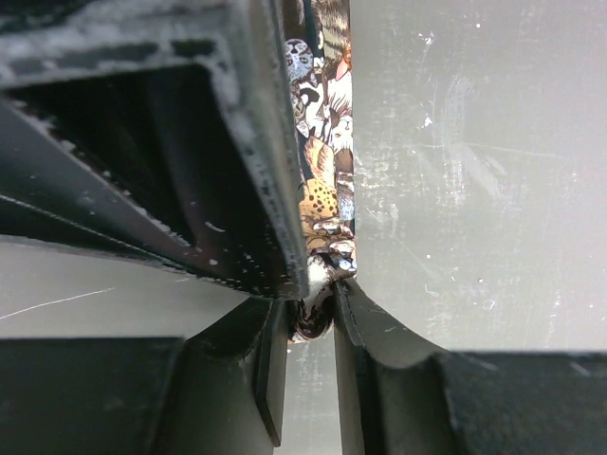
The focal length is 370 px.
the camera and the spot at (x=592, y=104) more than 20 centimeters apart?
[A] No
[B] Yes
A
Tell me how far it is between the spot at (x=51, y=257) and the spot at (x=88, y=376).
[A] 41.4 centimeters
[B] 24.1 centimeters
[C] 14.0 centimeters
C
What's the z-distance of the spot at (x=355, y=108) from the camera?
[A] 14.0 centimeters
[B] 3.4 centimeters
[C] 6.9 centimeters
[D] 28.2 centimeters
A
Looking at this photo, what's the depth of the spot at (x=294, y=320)?
[A] 13.8 centimeters
[B] 54.6 centimeters
[C] 27.4 centimeters
[D] 108.7 centimeters
A
How much greater is the camera distance to the spot at (x=320, y=207) than to the spot at (x=88, y=376)?
[A] 10.3 centimeters
[B] 19.6 centimeters
A
Please identify which of the spot at (x=161, y=234) and the spot at (x=51, y=257) is nearest the camera.
[A] the spot at (x=161, y=234)
[B] the spot at (x=51, y=257)
A
What's the length of the vector from the spot at (x=294, y=320) to the spot at (x=161, y=234)?
[A] 7.8 centimeters
[B] 5.3 centimeters
A
